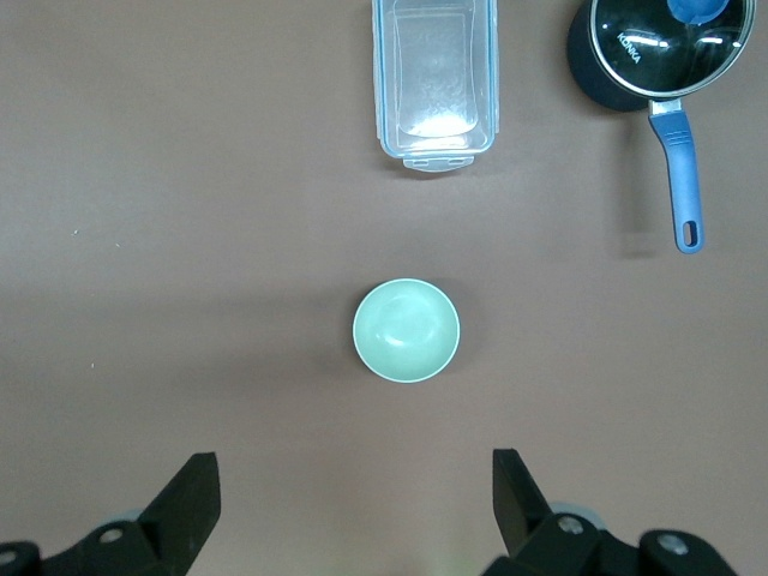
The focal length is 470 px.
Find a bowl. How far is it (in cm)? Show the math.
Pixel: (406, 330)
Opposite edges: (353, 330), (459, 330)
Size in pixels = 459 - 353 = 106 px
Real size ≈ 13.9 cm
Depth = focal length * real size / size in pixels = 470 * 13.9 / 106 = 61.6 cm
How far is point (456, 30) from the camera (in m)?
0.52
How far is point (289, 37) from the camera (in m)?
0.58
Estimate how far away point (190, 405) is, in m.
0.66
